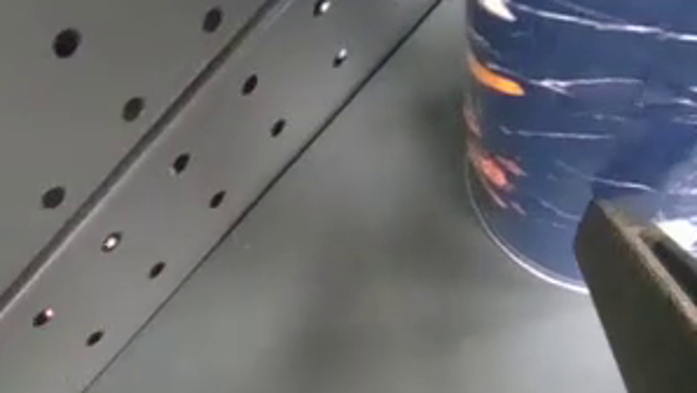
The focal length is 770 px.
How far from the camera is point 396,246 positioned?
0.201 metres

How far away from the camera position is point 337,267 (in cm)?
20.1

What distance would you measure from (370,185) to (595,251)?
87 mm

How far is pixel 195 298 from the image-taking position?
0.672 feet

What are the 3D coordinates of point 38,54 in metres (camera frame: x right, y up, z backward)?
(-0.055, 0.025, -0.131)

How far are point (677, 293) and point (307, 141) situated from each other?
12.6 cm

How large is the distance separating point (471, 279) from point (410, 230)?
20mm

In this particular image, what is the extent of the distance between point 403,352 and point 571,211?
5.2 centimetres

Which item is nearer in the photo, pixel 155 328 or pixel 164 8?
pixel 164 8

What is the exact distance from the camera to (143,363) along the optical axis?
0.654ft

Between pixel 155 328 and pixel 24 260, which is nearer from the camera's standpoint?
pixel 24 260

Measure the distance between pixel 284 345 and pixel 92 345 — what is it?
51 mm

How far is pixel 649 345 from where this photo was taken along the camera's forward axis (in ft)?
0.371

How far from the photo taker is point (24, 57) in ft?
0.423

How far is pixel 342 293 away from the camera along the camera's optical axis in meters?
0.198

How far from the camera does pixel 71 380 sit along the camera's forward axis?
0.633 feet

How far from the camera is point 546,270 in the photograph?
0.189 m

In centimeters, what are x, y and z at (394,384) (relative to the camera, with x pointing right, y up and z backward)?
(1.1, -4.6, -18.7)

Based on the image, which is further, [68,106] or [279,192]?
[279,192]

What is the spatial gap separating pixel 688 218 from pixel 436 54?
0.085m

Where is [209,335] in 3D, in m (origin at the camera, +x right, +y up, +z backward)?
(-0.037, -0.037, -0.199)
